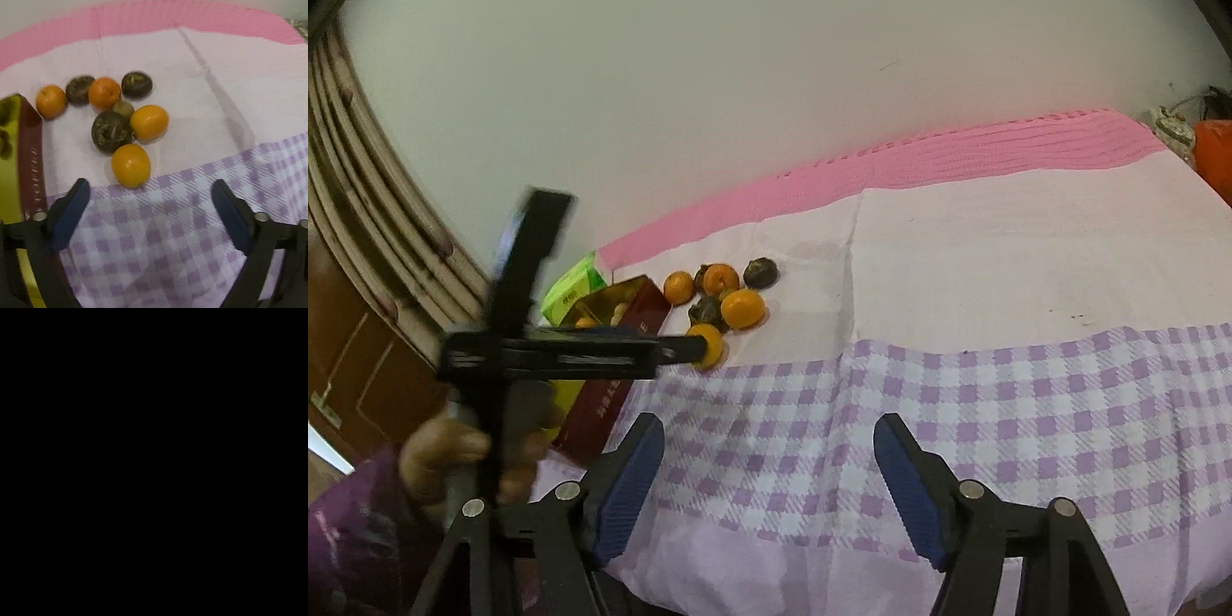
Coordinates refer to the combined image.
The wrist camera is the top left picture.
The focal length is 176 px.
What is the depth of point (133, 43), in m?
0.263
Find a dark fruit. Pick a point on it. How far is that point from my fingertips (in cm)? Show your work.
Where the fingertips would meet: pixel (150, 178), depth ~ 13.1 cm
Dark fruit: pixel (110, 132), depth ~ 16.9 cm
Ahead = object depth - fingertip depth = 16.9 - 13.1 = 3.8 cm
Right of the fingertips ~ -3.9 cm
Down from the fingertips ~ -3.5 cm
Straight-line distance = sqrt(ahead**2 + right**2 + down**2) = sqrt(3.8**2 + (-3.9)**2 + (-3.5)**2) = 6.5 cm
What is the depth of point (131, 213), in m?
0.154
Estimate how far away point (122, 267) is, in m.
0.129
